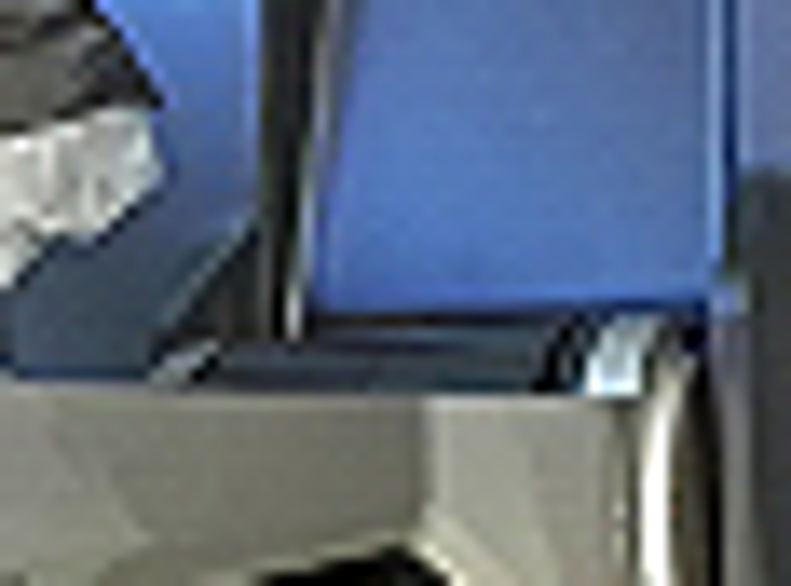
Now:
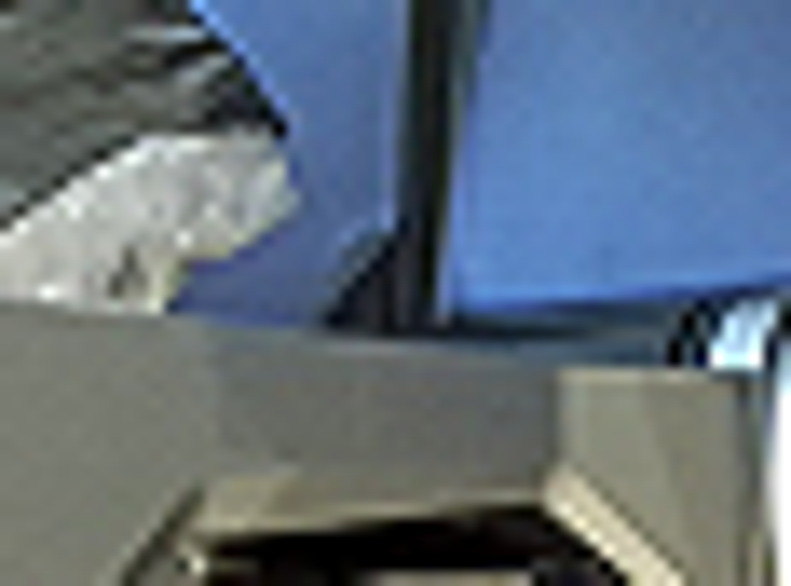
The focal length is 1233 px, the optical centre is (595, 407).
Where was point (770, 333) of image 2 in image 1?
[647, 357]
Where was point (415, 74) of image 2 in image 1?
[258, 68]
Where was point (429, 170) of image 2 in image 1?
[272, 170]
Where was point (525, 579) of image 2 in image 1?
out of view
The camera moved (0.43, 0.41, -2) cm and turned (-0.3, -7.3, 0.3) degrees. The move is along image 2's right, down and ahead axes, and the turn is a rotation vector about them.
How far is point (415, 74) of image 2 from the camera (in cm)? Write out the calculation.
Match in image 1: (258, 68)
Lens distortion: small
Without the rotation = (258, 68) rotated by (0.3, 7.3, -0.3) degrees = (420, 71)
Disparity in x = 420 - 415 = 5 px, too small to triangulate
Depth by eye ≈ 52.5 cm
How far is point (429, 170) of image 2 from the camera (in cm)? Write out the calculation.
Match in image 1: (272, 170)
Lens distortion: small
Without the rotation = (272, 170) rotated by (0.3, 7.3, -0.3) degrees = (434, 170)
Disparity in x = 434 - 429 = 5 px, too small to triangulate
Depth by eye ≈ 52.0 cm
